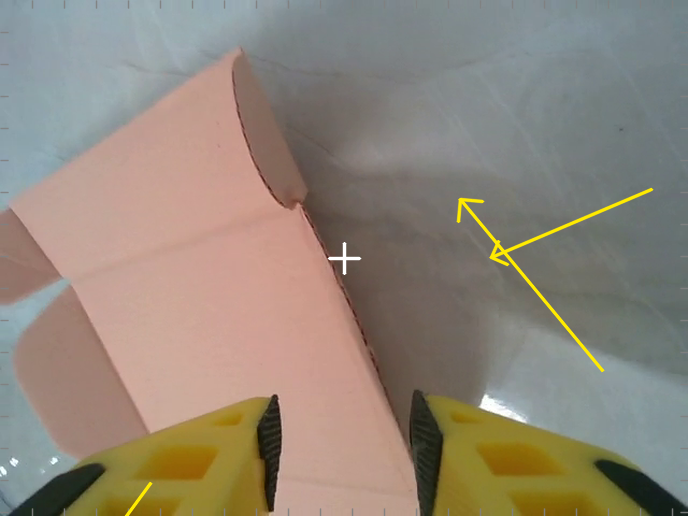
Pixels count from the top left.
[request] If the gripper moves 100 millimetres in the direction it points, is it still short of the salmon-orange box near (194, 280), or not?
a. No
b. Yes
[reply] a
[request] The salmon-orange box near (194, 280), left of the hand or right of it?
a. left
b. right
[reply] a
